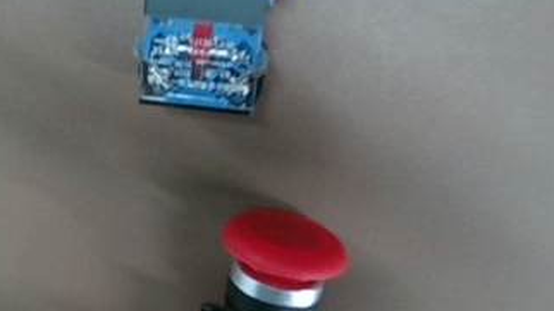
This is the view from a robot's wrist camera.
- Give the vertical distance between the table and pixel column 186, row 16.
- 0.029 meters
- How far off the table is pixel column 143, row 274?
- 0.000 meters
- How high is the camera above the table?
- 0.210 meters
